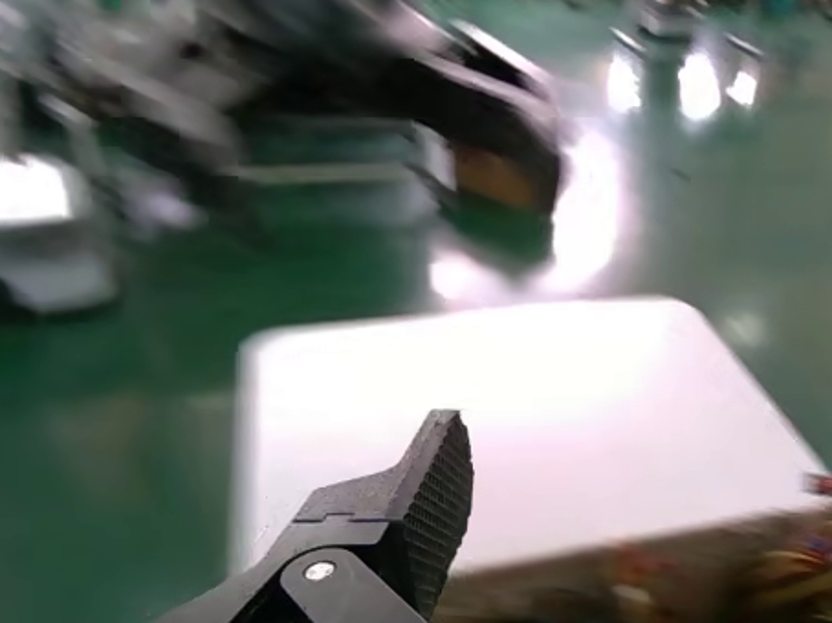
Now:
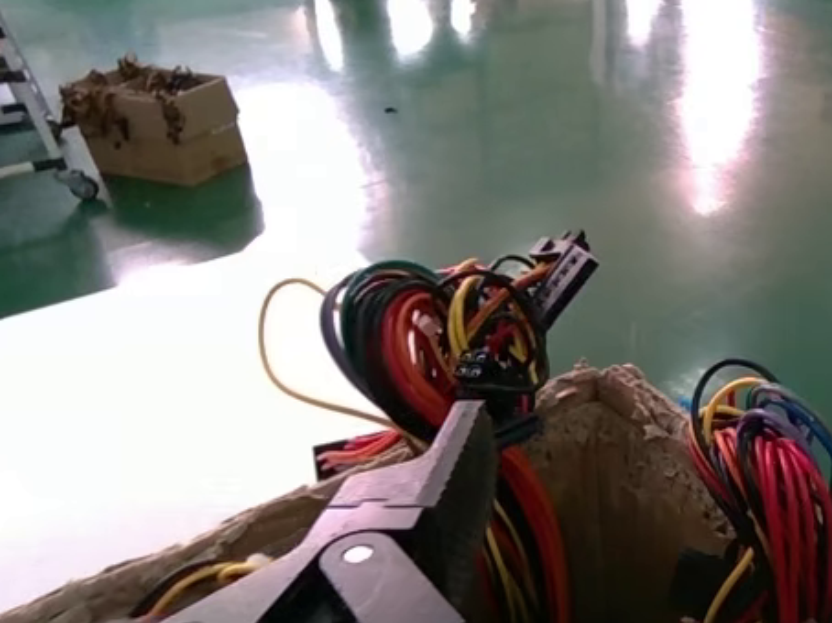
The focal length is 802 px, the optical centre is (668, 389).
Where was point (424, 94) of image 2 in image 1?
[702, 161]
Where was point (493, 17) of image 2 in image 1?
[774, 102]
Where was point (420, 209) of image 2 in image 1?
[682, 262]
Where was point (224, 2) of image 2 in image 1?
[555, 52]
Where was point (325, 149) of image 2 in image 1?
[617, 195]
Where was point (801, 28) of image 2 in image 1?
out of view
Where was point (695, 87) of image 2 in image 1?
out of view
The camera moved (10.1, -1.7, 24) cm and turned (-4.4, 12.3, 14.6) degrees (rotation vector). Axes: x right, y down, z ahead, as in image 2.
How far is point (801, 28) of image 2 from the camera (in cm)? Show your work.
Match in image 1: out of view, so can't triangulate
Depth by eye ≈ 425.5 cm
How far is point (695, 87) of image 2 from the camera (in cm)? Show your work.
Match in image 1: out of view, so can't triangulate
Depth by eye ≈ 345.7 cm
